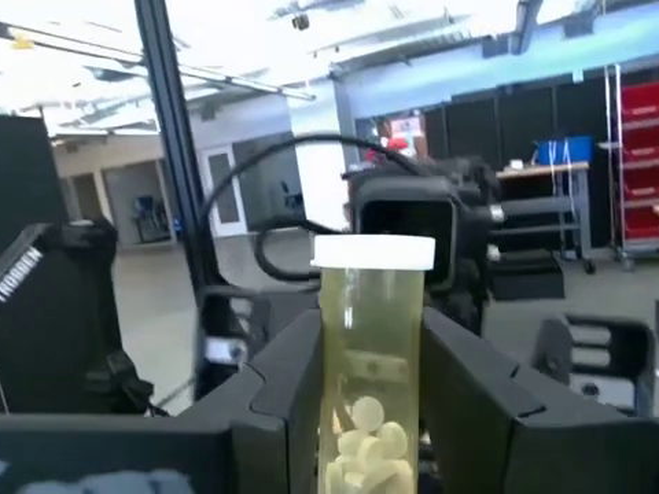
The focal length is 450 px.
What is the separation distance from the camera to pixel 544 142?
404.1 cm

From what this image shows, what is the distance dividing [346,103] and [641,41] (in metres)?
2.918

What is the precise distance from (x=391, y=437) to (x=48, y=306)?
2371mm

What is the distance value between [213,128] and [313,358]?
18.963 feet

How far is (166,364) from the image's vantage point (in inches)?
126.99

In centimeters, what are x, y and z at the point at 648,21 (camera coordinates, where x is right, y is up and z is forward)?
(285.6, 202.3, 400.0)

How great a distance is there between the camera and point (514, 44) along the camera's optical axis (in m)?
4.509

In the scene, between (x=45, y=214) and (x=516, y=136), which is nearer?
(x=45, y=214)

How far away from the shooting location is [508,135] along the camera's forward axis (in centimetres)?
425.0

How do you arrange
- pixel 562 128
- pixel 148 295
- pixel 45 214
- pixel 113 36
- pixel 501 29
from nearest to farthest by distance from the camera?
1. pixel 45 214
2. pixel 113 36
3. pixel 562 128
4. pixel 501 29
5. pixel 148 295

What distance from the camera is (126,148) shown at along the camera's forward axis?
486.8 cm

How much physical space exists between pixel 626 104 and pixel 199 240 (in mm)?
4259

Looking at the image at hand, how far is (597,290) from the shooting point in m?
3.458

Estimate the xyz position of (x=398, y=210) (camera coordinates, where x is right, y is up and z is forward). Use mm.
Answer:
(30, 16, 192)

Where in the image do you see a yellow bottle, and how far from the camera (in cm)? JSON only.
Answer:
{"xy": [370, 330], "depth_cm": 9.5}

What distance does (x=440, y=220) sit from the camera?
0.627ft

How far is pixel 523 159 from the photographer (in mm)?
4191

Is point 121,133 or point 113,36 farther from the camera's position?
point 121,133
